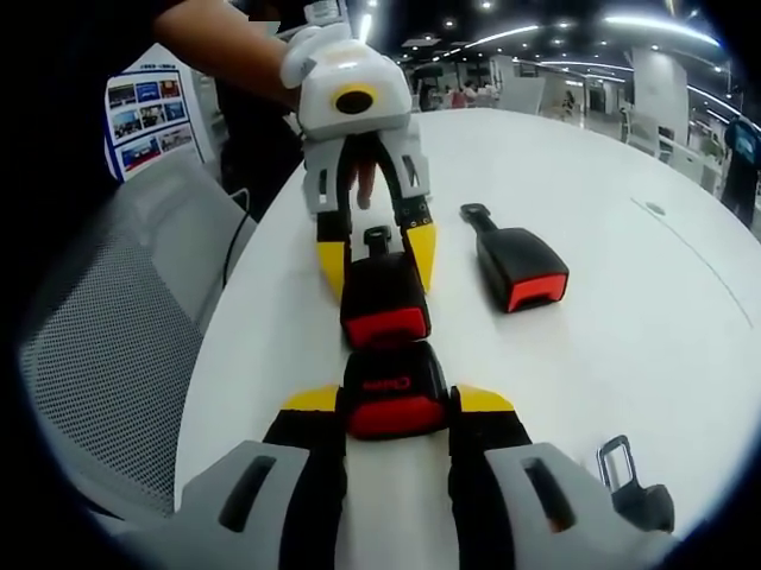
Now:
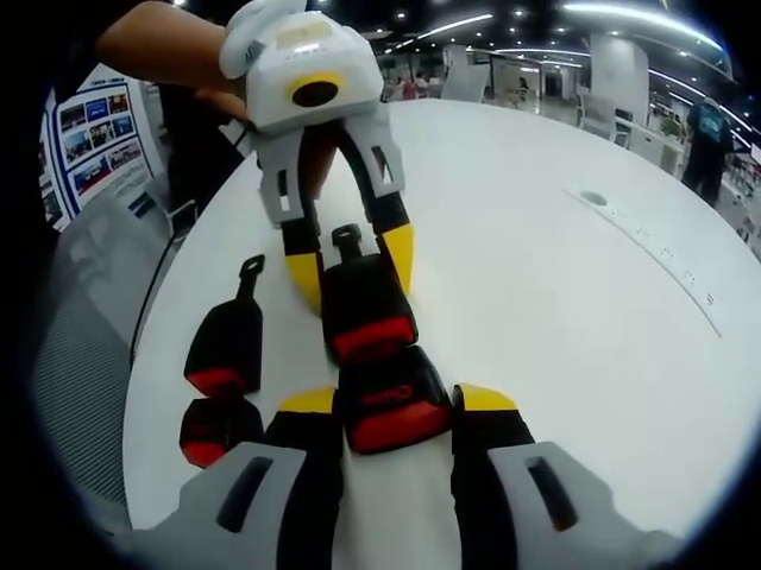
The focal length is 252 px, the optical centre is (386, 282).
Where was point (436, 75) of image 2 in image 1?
[484, 85]
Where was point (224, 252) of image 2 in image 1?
hidden
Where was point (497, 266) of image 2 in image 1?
[599, 248]
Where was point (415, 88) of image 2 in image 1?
[464, 97]
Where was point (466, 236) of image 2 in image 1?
[570, 225]
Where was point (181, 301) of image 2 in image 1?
[277, 262]
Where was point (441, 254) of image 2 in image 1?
[556, 235]
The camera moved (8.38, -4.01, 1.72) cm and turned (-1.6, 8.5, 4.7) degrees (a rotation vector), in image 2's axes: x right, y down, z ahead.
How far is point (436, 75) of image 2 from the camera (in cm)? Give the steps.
In image 1: (484, 85)
Lens distortion: too large to triangulate
Depth by eye ≈ 353.9 cm
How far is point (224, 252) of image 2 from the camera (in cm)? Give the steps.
In image 1: hidden, so can't triangulate
Depth by eye ≈ 28.4 cm
